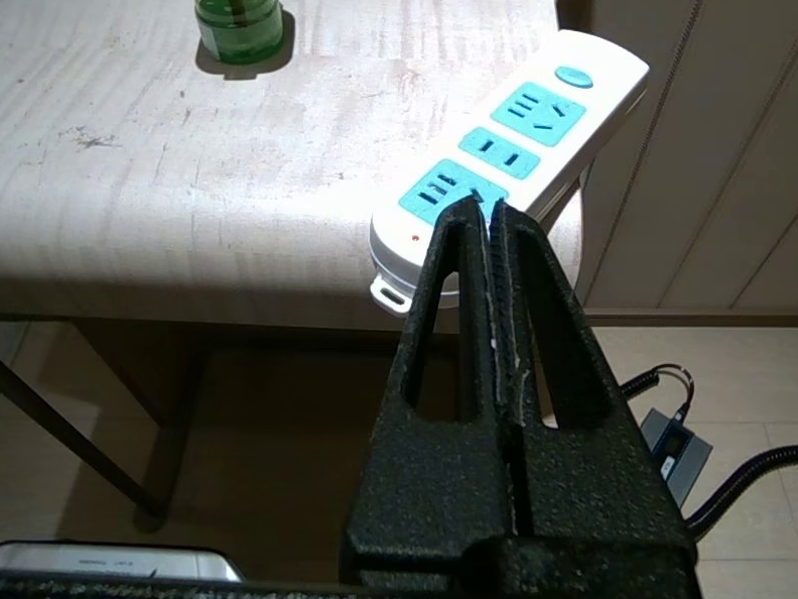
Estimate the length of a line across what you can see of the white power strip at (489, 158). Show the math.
Actual size ≈ 5.6 cm
Endpoints: (457, 121), (540, 217)
Size in the image = √((540 − 457)² + (217 − 121)²) = 127 px
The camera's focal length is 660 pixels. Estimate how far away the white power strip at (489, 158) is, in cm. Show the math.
Depth = focal length × actual size / size in the image = 660 × 5.6 / 127 = 29.1 cm
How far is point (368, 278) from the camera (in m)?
0.298
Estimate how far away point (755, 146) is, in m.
0.796
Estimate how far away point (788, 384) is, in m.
1.051
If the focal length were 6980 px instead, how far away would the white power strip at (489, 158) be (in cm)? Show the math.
Depth = focal length × actual size / size in the image = 6980 × 5.6 / 127 = 307.8 cm
